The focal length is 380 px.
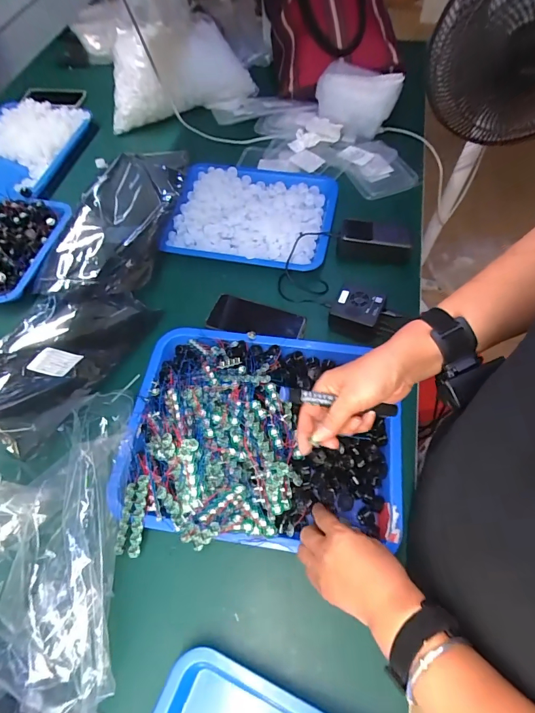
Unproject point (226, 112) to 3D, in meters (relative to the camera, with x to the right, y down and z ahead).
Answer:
(-0.088, -0.526, 0.815)

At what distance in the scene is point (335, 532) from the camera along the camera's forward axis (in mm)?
398

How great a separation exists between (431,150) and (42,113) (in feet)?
2.94

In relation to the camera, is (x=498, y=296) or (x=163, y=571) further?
(x=163, y=571)

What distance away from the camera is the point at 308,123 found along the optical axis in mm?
803

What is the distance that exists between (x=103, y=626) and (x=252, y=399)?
293mm

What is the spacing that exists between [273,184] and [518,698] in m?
0.79

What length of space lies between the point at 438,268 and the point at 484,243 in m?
0.19

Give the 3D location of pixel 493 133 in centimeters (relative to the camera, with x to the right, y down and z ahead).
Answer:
(41.5, -40.9, 69.3)

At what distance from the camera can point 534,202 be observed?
140.1 cm

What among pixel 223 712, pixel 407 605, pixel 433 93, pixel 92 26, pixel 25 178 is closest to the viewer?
pixel 407 605

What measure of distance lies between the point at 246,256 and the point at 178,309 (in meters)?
0.16

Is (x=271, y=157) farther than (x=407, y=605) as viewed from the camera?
Yes

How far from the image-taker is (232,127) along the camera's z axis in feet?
2.71

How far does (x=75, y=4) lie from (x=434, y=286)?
1411mm

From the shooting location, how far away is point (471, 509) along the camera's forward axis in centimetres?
28.1

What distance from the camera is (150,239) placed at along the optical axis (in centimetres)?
69.9

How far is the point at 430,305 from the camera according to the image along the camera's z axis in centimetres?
156.0

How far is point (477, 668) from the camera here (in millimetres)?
271

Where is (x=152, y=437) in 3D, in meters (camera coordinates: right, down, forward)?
(-0.163, 0.115, 0.531)

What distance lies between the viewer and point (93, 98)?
94.9 centimetres

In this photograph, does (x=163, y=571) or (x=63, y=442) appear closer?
(x=163, y=571)

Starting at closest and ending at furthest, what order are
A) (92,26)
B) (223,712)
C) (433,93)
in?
(223,712) < (433,93) < (92,26)
